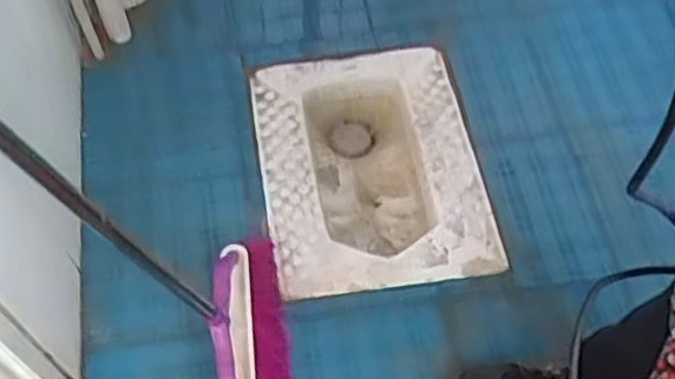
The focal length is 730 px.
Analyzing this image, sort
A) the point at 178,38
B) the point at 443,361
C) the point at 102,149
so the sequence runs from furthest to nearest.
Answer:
the point at 178,38 > the point at 102,149 > the point at 443,361

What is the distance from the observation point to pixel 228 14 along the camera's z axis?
149.2 cm

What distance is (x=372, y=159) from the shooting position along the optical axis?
1.436 metres

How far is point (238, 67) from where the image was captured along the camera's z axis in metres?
1.424

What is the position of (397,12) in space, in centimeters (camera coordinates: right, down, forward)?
(11.9, -36.0, 153.4)

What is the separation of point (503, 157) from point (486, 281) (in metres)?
0.249

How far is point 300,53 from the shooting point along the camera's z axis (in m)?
1.479

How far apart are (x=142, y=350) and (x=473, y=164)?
653 millimetres

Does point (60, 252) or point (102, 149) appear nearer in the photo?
point (60, 252)

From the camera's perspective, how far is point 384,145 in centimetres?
146.1

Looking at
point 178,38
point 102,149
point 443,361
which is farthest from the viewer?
point 178,38

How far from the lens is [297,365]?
1.121 metres

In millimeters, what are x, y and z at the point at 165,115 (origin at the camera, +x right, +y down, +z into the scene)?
(-318, -138, 1345)

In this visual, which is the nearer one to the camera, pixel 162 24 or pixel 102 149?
pixel 102 149

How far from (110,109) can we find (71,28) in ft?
0.647

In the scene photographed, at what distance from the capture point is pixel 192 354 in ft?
3.684

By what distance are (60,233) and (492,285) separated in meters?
0.698

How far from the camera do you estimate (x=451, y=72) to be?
4.715ft

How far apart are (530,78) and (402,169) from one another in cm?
28.4

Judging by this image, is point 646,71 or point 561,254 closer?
point 561,254

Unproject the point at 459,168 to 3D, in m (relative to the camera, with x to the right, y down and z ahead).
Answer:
(0.212, -0.036, 1.314)

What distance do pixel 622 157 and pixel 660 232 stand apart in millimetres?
144

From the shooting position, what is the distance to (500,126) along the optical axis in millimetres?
1371
